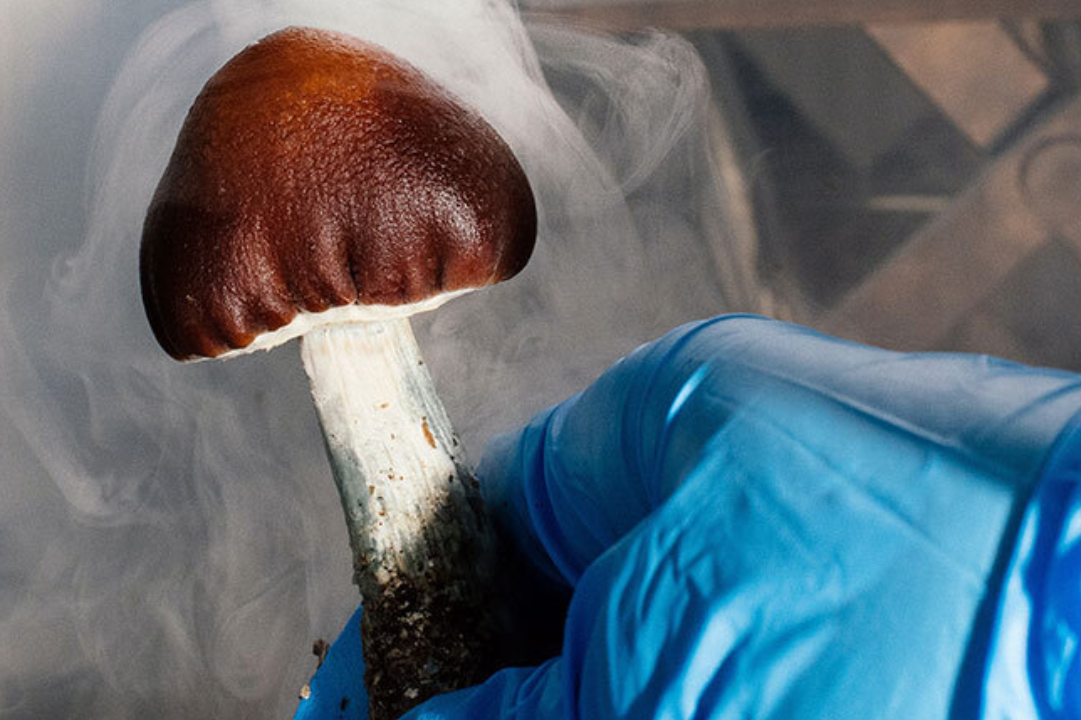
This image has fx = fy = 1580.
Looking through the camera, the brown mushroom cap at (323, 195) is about 207 millimetres away.
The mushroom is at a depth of 212 millimetres.
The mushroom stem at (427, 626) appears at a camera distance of 235 millimetres.
